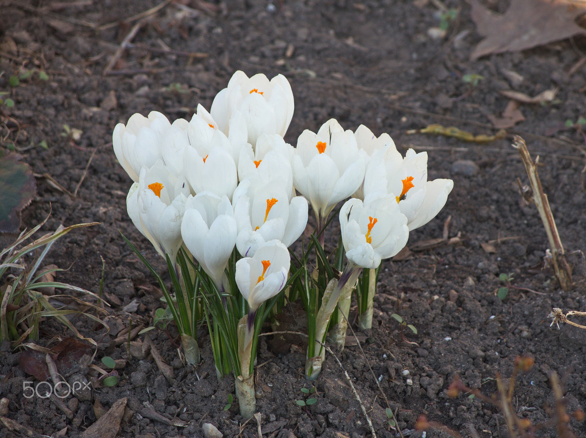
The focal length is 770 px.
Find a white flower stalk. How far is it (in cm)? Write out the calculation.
Position in the image: (363, 251)
Edges: (307, 378), (388, 196)
Span in the image = √((388 − 307)² + (378 − 196)²) = 199 px
True span ≈ 9.5 cm
Depth = focal length × true span / span in the image = 770 × 9.5 / 199 = 36.8 cm
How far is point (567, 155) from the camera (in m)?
0.676
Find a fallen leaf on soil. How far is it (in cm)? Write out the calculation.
Position in the image: (61, 359)
Edges: (21, 367), (90, 348)
Span in the image = √((90 − 21)² + (367 − 348)²) = 72 px
True span ≈ 4.0 cm
Depth = focal length × true span / span in the image = 770 × 4.0 / 72 = 42.8 cm
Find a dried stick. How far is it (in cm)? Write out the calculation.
Position in the image: (545, 216)
Edges: (517, 135), (569, 289)
Span in the image = √((569 − 517)² + (289 − 135)²) = 163 px
True span ≈ 10.7 cm
Depth = focal length × true span / span in the image = 770 × 10.7 / 163 = 50.5 cm
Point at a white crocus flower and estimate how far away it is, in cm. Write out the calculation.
Position in the image: (327, 168)
Edges: (321, 227), (332, 118)
Span in the image = √((332 − 321)² + (227 − 118)²) = 110 px
True span ≈ 5.6 cm
Depth = focal length × true span / span in the image = 770 × 5.6 / 110 = 39.2 cm
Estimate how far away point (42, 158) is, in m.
0.593
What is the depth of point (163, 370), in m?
0.434
